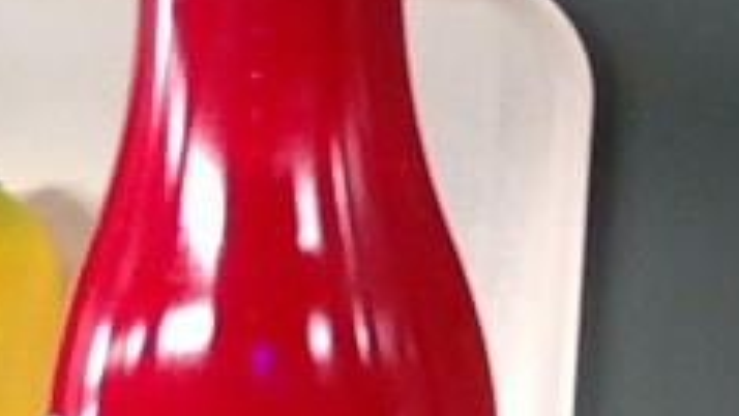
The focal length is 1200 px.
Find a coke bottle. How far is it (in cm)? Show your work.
Position in the image: (265, 346)
Edges: (79, 282), (467, 282)
Size in pixels = 467 - 79 = 388 px
Actual size ~ 3.8 cm
Distance from the camera = focal length * actual size / size in pixels = 1200 * 3.8 / 388 = 11.8 cm
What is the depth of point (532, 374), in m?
0.314
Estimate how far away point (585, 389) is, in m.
0.314
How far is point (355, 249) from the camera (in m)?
0.109
